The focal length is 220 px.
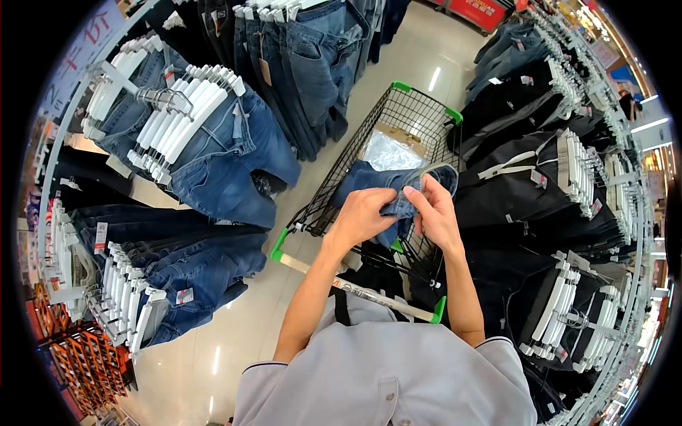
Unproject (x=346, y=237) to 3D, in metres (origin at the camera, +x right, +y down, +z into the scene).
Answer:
(-0.009, 0.018, 0.364)

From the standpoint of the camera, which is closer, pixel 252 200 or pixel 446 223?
pixel 446 223

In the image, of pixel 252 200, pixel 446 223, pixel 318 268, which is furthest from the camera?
pixel 252 200

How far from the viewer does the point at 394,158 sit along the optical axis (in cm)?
105.0

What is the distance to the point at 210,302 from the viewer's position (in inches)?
25.65

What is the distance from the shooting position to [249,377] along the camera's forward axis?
0.254m

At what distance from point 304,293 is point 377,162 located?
0.851 metres

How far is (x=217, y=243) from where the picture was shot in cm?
68.8

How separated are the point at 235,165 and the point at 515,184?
1.055 meters

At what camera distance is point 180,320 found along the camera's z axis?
525mm

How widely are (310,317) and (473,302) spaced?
316mm

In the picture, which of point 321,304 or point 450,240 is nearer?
point 450,240

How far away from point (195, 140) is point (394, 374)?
2.076 feet

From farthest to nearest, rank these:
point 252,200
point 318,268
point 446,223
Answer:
1. point 252,200
2. point 318,268
3. point 446,223

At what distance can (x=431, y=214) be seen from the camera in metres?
0.310

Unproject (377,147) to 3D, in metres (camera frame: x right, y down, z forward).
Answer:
(0.132, -0.407, 1.048)

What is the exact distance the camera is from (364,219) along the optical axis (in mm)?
352

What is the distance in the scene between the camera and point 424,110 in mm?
894

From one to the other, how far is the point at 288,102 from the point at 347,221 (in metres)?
0.789

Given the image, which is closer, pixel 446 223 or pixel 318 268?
pixel 446 223

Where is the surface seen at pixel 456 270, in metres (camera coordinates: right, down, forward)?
(0.184, 0.075, 0.344)

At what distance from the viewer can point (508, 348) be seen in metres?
0.253

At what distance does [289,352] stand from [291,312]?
79 millimetres
